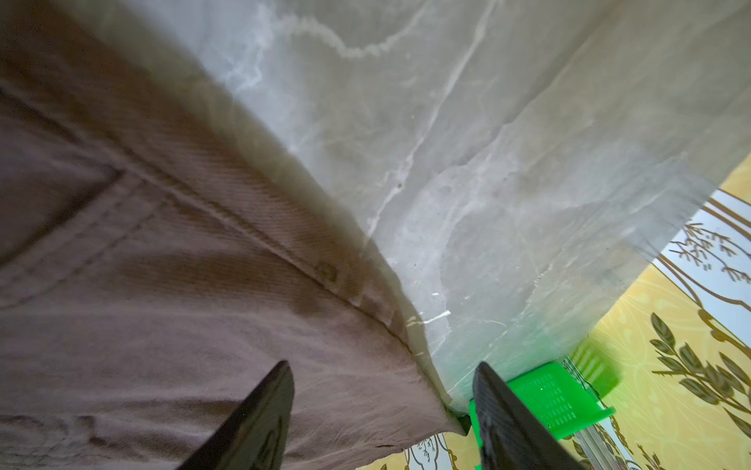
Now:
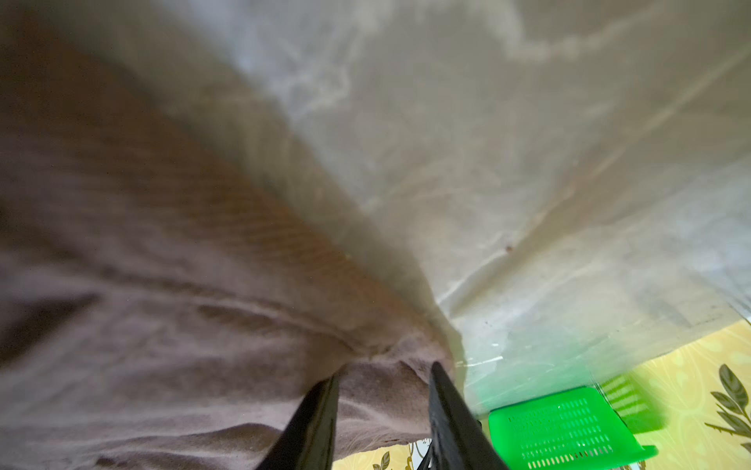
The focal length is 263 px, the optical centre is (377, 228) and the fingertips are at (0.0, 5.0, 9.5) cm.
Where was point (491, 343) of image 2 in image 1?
[431, 292]
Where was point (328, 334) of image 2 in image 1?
[275, 253]
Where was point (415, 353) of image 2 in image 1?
[363, 292]
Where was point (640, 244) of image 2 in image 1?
[499, 183]
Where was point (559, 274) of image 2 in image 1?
[451, 211]
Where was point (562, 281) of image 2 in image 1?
[457, 219]
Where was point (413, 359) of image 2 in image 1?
[365, 298]
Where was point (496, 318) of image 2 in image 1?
[421, 259]
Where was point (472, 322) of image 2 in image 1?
[403, 264]
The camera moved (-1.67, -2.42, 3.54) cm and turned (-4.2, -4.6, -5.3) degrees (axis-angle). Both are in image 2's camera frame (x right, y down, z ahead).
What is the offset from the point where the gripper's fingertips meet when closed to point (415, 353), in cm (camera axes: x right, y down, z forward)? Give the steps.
Same point in image 1: (363, 292)
Lens distortion: small
Without the rotation = (363, 292) rotated by (4.2, 4.6, 5.3) degrees = (379, 271)
Shift in y = 271 − 353 = -82 px
Pixels from centre = 271 − 228 = 43 px
Depth = (focal length × move down − pixels from centre × move ahead) ÷ shift = (263 × (-2.42) − 43 × 3.54) ÷ (-82) = (-636.46 − 152.22) ÷ (-82) = -788.68 ÷ (-82) = 9.6 cm
Right of the camera ≈ 1.4 cm
Down from the camera ≈ 4.3 cm
From the fingertips = (right, down, depth) − fingertips = (1.4, 4.3, 9.6) − (0.0, 5.0, 9.5) = (1.4, -0.7, 0.1) cm
If I closed now, would that point be between the fingertips? yes
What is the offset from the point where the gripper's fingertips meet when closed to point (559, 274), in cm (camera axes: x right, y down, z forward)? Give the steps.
Same point in image 1: (451, 211)
Lens distortion: small
Without the rotation = (451, 211) rotated by (4.2, 4.6, 5.3) degrees = (477, 199)
Shift in x = 477 − 559 = -82 px
Pixels from centre = 477 − 377 = 100 px
Depth = (focal length × move right − pixels from centre × move ahead) ÷ shift = (263 × (-1.67) − 100 × 3.54) ÷ (-82) = (-439.21 − 354) ÷ (-82) = -793.21 ÷ (-82) = 9.7 cm
Right of the camera = (x − centre x) × depth ÷ focal length = (559 − 377) × 9.7 ÷ 263 = 6.7 cm
Down from the camera = (y − centre y) × depth ÷ focal length = (274 − 228) × 9.7 ÷ 263 = 1.7 cm
From the fingertips = (right, down, depth) − fingertips = (6.7, 1.7, 9.7) − (0.0, 5.0, 9.5) = (6.7, -3.3, 0.2) cm
If I closed now, would that point be between the fingertips? no
